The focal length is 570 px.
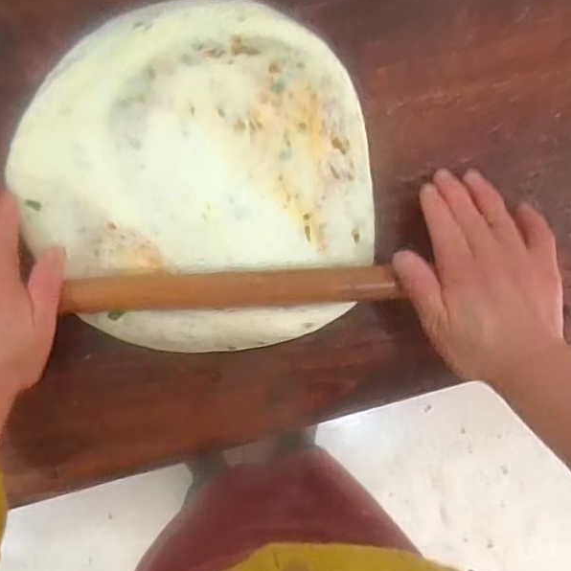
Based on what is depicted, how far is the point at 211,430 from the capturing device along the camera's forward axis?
0.446m

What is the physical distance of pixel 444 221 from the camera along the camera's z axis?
0.443 metres

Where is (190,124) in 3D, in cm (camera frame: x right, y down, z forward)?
(-7.5, -12.1, 44.9)

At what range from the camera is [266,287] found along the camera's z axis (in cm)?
44.4

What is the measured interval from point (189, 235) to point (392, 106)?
188 millimetres

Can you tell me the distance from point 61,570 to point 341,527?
2.942 ft

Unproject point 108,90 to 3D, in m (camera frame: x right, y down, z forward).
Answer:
(-0.136, -0.146, 0.440)

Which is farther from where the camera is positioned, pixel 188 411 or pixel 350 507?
pixel 350 507

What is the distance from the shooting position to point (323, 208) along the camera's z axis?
0.454m

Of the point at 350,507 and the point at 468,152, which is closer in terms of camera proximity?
the point at 468,152

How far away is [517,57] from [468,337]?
0.763 ft

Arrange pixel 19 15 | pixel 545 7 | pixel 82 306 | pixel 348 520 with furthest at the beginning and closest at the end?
pixel 348 520 > pixel 545 7 > pixel 19 15 > pixel 82 306

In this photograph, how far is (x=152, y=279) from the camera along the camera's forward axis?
43.3cm

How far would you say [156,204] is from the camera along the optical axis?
439mm

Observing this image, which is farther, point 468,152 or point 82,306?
point 468,152

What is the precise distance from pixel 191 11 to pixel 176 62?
0.036 metres

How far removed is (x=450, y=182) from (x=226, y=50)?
0.631 ft

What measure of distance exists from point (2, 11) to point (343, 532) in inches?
23.78

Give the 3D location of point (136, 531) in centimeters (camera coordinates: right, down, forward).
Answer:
(-35.1, 58.2, 124.1)

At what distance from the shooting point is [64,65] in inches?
17.33

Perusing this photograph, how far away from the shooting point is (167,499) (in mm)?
1228

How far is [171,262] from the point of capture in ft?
1.441

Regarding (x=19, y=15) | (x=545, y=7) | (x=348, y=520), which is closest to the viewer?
(x=19, y=15)
